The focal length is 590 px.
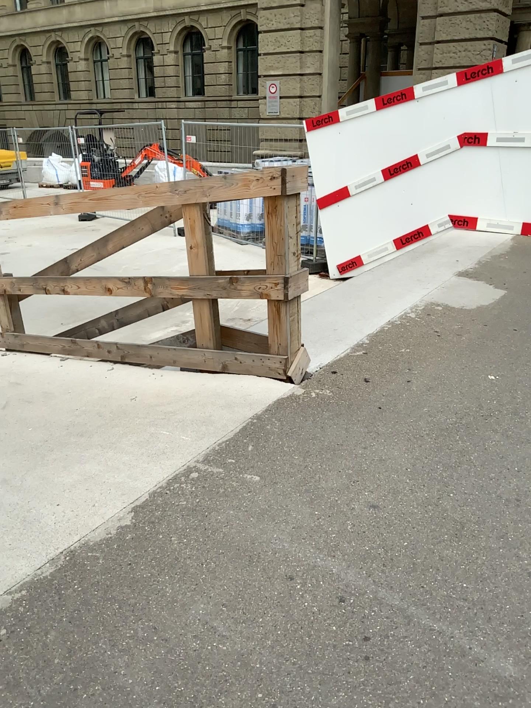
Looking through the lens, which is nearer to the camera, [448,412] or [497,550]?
[497,550]

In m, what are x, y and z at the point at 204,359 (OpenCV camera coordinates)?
(-0.36, 0.04, 3.41)

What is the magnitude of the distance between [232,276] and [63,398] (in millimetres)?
1178

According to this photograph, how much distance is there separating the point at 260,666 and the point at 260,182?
2125mm

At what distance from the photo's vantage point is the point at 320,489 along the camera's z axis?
7.55 feet

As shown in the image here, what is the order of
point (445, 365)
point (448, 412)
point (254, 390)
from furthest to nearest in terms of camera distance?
point (445, 365)
point (254, 390)
point (448, 412)

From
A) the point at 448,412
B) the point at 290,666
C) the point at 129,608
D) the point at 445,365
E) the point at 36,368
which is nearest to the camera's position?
the point at 290,666

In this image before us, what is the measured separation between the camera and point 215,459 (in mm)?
2490

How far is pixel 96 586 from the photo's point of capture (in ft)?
5.99

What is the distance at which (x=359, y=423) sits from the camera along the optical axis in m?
2.77

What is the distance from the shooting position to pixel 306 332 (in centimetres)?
382

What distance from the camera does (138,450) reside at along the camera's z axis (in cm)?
257

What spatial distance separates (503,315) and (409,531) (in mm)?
2546

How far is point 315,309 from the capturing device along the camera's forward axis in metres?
4.25

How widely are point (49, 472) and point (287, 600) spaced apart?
1.19 meters

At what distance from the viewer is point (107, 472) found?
241 cm

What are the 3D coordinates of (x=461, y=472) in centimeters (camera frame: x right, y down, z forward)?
(80, 50, 241)

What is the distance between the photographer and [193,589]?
5.98 ft

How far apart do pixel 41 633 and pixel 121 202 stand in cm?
243

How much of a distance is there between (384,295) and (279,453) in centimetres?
238

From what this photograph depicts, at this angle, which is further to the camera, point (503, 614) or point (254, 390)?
point (254, 390)

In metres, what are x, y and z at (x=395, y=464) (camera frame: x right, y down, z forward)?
(0.54, 0.47, 2.46)

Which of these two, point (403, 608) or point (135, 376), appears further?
point (135, 376)
